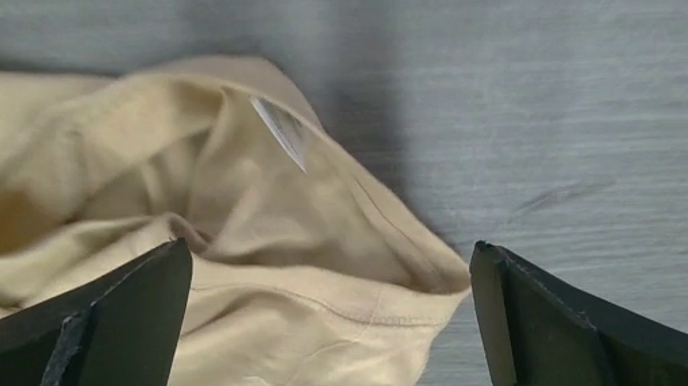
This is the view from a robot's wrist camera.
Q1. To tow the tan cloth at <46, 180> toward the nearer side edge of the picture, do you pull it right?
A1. No

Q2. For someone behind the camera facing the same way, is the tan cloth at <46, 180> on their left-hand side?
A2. Yes

